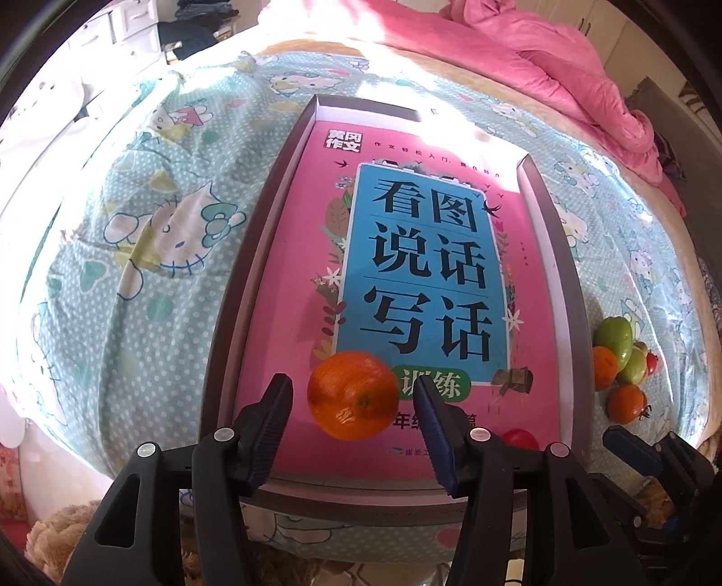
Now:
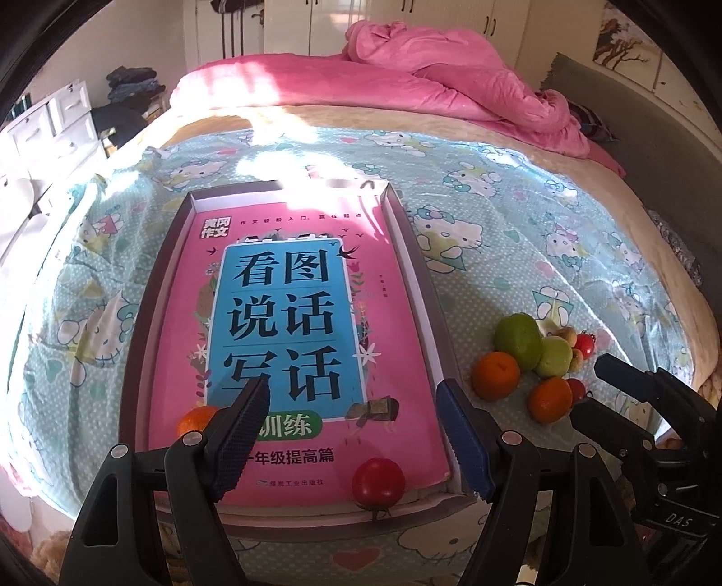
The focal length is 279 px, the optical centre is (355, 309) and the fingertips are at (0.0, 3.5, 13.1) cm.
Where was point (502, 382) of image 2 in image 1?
[605, 376]
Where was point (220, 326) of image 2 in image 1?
[360, 251]
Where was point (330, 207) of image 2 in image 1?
[470, 158]
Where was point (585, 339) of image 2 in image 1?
[651, 358]
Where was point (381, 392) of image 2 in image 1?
[521, 362]
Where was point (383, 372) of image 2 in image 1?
[523, 342]
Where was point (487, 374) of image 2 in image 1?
[597, 365]
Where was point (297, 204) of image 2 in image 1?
[435, 143]
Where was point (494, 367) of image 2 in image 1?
[602, 360]
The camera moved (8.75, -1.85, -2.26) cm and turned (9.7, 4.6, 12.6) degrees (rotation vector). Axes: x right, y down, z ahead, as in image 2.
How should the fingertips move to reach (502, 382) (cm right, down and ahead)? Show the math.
Match in image 1: (605, 376)
Lens distortion: too large to triangulate
Depth ≈ 17.7 cm
Right of the camera ≈ 10.7 cm
Down from the camera ≈ 5.3 cm
Offset = (right, down, depth) − fingertips = (10.7, 5.3, 17.7) − (0.0, 3.5, 13.1) = (10.7, 1.8, 4.6) cm
Between the fingers? no
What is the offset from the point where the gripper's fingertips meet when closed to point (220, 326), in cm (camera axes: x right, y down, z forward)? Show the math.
Match in image 1: (360, 251)
Lens distortion: too large to triangulate
Depth ≈ 19.5 cm
Right of the camera ≈ -10.3 cm
Down from the camera ≈ 1.3 cm
Offset = (right, down, depth) − fingertips = (-10.3, 1.3, 19.5) − (0.0, 3.5, 13.1) = (-10.3, -2.2, 6.4) cm
Between the fingers? no
